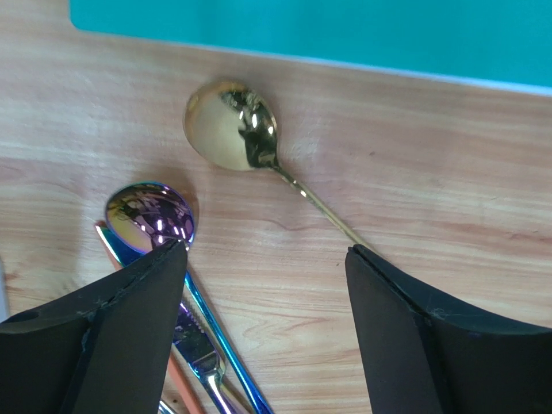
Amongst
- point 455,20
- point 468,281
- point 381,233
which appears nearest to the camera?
point 455,20

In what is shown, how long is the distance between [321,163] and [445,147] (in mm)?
74

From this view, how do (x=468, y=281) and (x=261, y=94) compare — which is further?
(x=468, y=281)

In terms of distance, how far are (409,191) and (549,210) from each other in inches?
3.98

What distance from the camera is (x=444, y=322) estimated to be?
0.231ft

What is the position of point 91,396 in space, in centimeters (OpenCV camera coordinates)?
(-3.6, 3.7, 7.1)

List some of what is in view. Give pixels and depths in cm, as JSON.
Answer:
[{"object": "gold spoon", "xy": [236, 127], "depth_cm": 18.0}, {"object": "purple spoon", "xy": [150, 216], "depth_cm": 17.8}, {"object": "green mat", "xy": [352, 35], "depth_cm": 16.4}]

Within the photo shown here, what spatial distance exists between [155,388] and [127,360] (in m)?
0.027

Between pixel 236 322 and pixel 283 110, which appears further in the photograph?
pixel 236 322

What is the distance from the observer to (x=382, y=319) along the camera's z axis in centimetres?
10.2

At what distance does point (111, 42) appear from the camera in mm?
169

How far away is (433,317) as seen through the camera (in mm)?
75

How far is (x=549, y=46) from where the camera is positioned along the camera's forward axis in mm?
175

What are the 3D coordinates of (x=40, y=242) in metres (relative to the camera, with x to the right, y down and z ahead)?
(-0.126, 0.019, 0.193)

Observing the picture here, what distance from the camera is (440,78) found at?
0.201 m

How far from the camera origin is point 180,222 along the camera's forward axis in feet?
0.617

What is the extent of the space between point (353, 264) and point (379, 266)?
25mm

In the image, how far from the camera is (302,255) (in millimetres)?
222
